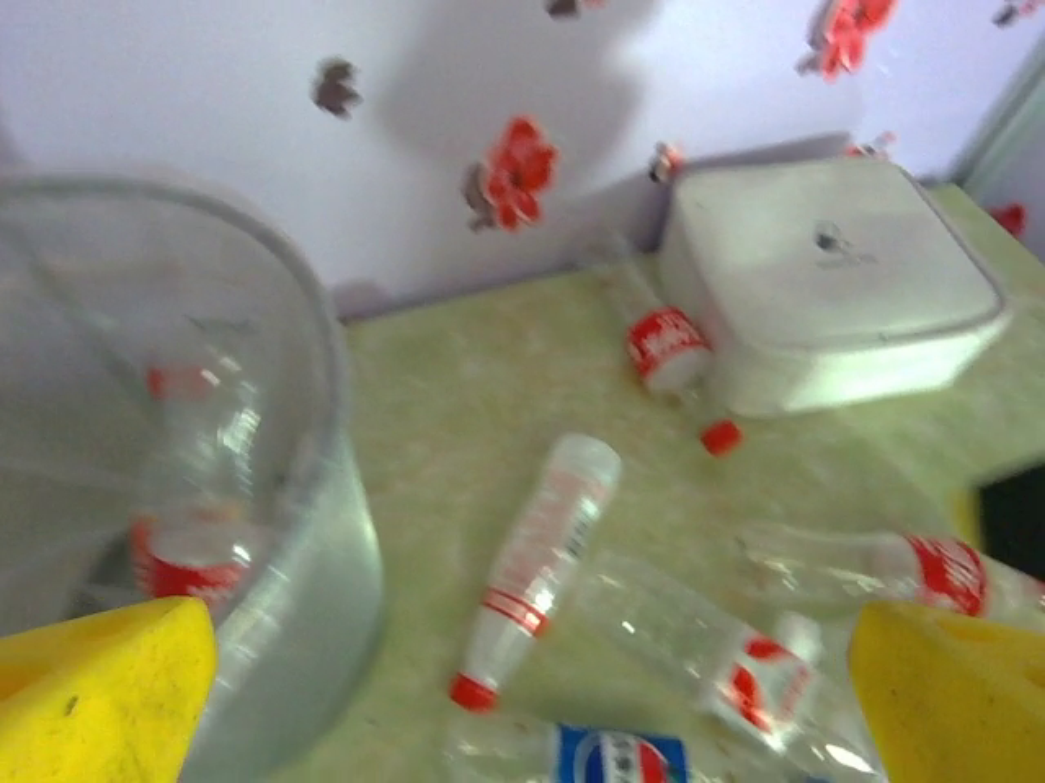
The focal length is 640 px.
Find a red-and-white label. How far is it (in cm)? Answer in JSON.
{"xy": [952, 566], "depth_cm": 43.8}
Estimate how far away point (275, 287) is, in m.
0.284
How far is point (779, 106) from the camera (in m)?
0.614
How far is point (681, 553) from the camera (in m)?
0.500
